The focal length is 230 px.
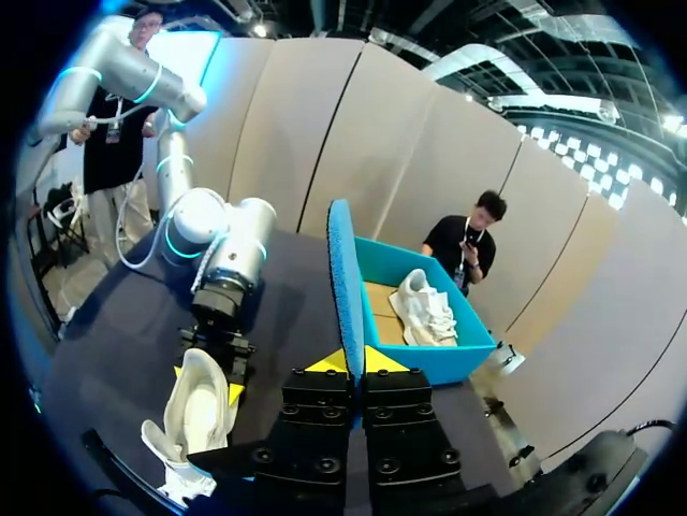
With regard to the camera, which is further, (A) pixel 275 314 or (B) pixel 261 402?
(A) pixel 275 314

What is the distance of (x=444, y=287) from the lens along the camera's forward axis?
1.983ft

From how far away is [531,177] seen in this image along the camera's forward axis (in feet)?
4.489

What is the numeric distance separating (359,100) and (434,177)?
814 millimetres

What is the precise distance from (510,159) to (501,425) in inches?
82.23

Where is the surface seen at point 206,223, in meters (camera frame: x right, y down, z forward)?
(-0.266, -0.072, 0.327)

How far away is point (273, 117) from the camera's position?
1.304 metres

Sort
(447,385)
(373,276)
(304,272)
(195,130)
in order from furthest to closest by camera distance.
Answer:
(195,130) → (373,276) → (304,272) → (447,385)

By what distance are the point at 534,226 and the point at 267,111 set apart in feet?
7.631

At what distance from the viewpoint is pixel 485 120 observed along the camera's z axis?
1296mm

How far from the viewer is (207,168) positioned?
1488 mm

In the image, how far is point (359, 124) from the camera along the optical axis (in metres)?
1.305

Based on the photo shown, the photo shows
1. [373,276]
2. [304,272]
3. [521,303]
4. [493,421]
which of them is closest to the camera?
[304,272]

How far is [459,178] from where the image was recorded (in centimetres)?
156.2

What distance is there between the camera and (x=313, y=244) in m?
0.801

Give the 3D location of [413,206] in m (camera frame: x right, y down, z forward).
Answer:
(0.440, -0.459, 1.735)

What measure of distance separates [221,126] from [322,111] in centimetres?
89.2

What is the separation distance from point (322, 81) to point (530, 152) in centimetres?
168.5

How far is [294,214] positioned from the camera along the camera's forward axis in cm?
157.3

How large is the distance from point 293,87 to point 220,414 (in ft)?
5.713

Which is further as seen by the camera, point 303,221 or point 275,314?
point 303,221

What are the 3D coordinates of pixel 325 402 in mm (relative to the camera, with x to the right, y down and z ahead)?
(-13, 53, 75)

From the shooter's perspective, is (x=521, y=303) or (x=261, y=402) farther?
(x=521, y=303)
